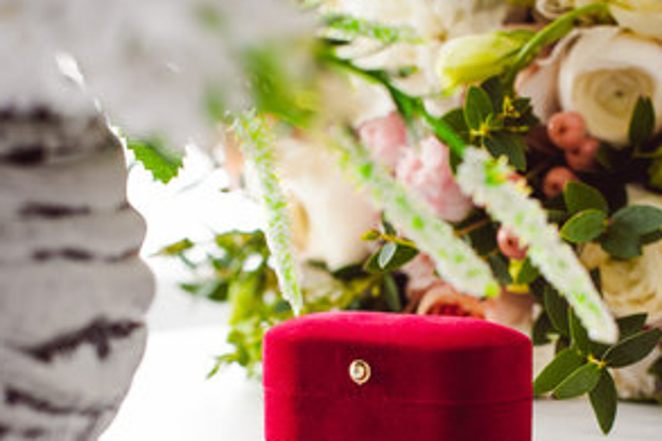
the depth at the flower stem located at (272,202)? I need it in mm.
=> About 503 millimetres.
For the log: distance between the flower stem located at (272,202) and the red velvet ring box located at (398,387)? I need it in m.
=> About 0.099 metres, straight-line.
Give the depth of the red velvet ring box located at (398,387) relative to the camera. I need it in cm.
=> The red velvet ring box located at (398,387) sits about 57.4 centimetres away.
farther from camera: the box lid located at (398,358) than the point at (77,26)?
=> yes
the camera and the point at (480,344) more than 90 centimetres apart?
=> no
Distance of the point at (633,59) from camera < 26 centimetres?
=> no
